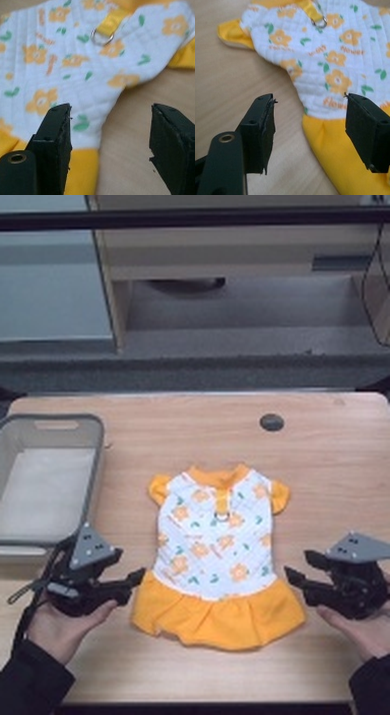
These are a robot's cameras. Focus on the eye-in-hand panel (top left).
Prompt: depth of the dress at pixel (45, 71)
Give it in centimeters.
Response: 22.0

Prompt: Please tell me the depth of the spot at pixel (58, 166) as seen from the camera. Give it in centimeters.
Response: 7.3

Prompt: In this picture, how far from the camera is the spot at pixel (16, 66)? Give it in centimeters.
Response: 22.4

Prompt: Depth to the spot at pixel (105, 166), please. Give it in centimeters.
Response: 16.5

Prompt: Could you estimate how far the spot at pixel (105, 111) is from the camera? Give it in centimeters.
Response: 17.3

